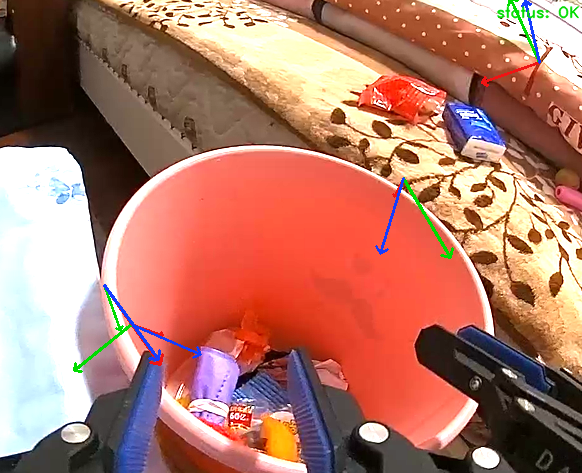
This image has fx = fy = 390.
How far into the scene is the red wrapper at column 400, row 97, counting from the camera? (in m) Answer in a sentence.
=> The scene depth at the red wrapper at column 400, row 97 is 0.404 metres.
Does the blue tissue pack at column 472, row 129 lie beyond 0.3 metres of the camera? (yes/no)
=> Yes
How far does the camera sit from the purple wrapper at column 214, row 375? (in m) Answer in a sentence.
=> Relative to the camera, the purple wrapper at column 214, row 375 sits at a depth of 0.308 metres.
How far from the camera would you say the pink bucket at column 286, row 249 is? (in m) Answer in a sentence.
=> Along the camera's viewing axis, the pink bucket at column 286, row 249 is 0.320 metres out.
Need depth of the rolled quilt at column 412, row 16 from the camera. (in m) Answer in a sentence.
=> The range from the camera to the rolled quilt at column 412, row 16 is 0.493 metres.
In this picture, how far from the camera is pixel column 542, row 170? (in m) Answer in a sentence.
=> Measured from the camera, pixel column 542, row 170 is 0.432 metres away.
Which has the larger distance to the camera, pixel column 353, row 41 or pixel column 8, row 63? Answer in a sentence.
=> Of pixel column 353, row 41 and pixel column 8, row 63, the one with the larger depth is pixel column 8, row 63.
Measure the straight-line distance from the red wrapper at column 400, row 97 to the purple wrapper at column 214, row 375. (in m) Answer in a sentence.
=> The segment joining the red wrapper at column 400, row 97 and the purple wrapper at column 214, row 375 has a length of 0.344 metres.
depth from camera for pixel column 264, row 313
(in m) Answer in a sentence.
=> The scene depth at pixel column 264, row 313 is 0.362 metres.
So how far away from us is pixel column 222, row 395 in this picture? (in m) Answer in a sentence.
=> Seen from the camera, pixel column 222, row 395 lies at a depth of 0.301 metres.
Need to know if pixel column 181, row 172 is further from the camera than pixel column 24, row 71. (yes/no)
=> No
